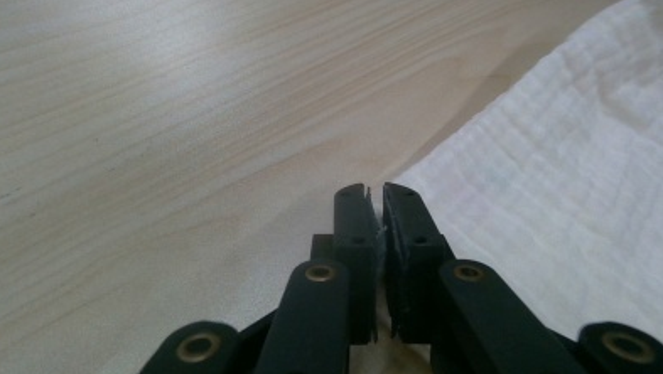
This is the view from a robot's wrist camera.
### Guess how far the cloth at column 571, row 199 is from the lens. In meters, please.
0.130 m

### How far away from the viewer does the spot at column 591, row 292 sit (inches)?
4.4 in

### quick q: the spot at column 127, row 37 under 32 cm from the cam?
yes

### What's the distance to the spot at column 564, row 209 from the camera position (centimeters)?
12.7 cm

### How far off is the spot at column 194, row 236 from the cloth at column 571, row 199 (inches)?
5.1 in

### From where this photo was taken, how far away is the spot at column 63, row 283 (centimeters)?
10.1 cm

